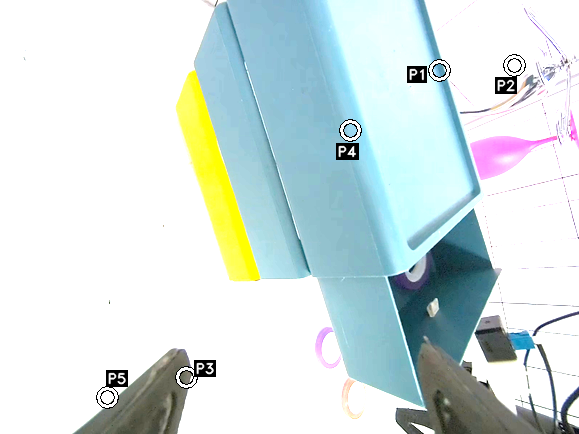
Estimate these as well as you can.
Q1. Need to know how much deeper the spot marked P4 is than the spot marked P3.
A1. 30 mm

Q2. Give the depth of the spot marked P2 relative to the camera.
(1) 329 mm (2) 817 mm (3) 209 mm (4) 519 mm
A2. (4)

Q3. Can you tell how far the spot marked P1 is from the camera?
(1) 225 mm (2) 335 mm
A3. (1)

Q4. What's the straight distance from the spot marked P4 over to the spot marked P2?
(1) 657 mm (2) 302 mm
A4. (1)

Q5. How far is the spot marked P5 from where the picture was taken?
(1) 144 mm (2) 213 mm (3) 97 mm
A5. (2)

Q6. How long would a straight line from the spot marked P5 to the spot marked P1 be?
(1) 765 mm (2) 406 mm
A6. (2)

